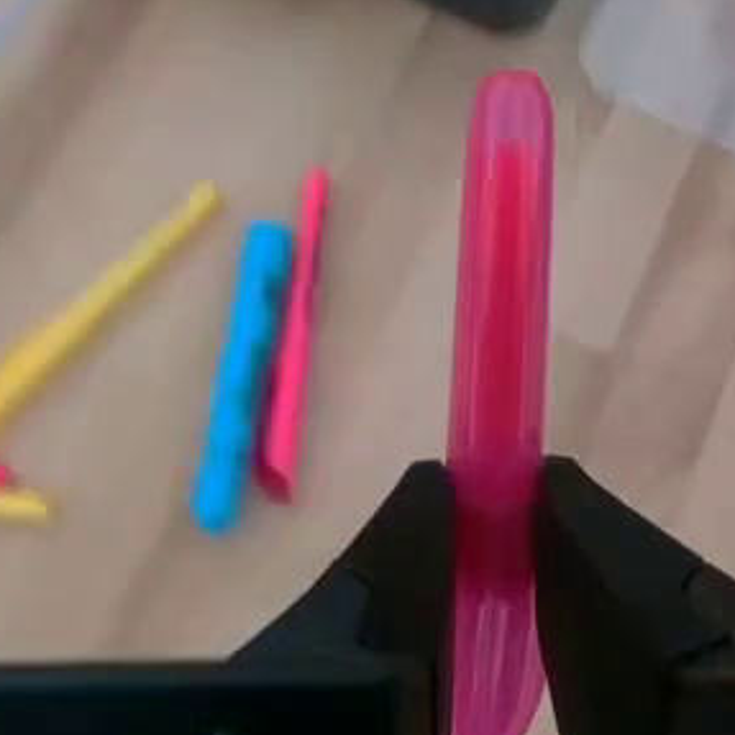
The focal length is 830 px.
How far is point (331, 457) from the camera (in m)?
0.330
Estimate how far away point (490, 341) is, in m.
0.097
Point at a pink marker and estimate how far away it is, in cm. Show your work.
Location: (498, 393)
Edge pixels: (452, 419), (541, 420)
Size in pixels = √((541 - 452)² + (420 - 419)²) = 89 px
Real size ≈ 1.1 cm
Distance from the camera = focal length · real size / size in pixels = 830 · 1.1 / 89 = 10.3 cm
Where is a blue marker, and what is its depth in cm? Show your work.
Location: (270, 247)
Edge pixels: (212, 531), (274, 224)
Size in pixels = √((274 - 212)² + (531 - 224)²) = 313 px
Real size ≈ 12.0 cm
Distance from the camera = focal length · real size / size in pixels = 830 · 12.0 / 313 = 31.8 cm
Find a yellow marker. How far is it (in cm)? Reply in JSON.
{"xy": [47, 349], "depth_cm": 31.8}
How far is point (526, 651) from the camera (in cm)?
10.4
